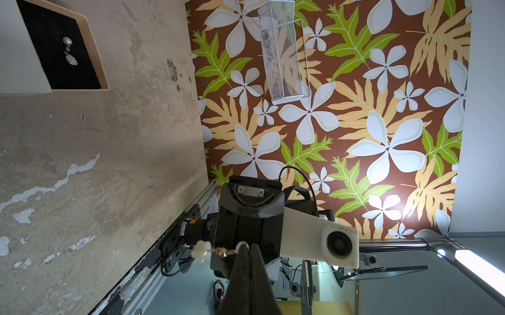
how far is the earring seen at x=67, y=41 off the gripper line vertically in the hand cam
Answer in centimeters.
10.7 cm up
How far forward, along the gripper's axis, is the white paint fleck seen at x=92, y=162 from the tips of the jaws, in centimeters?
16.5 cm
Which way must you shift to be aligned with the earring seen at x=67, y=41: left or right?
left
What left-right shift would put the TCP in line with the white paint fleck seen at x=92, y=162, in centimeters?
23.3 cm left
For this image, determine the depth of the earring seen at x=67, y=41. Answer in centimeters.
21.6 cm
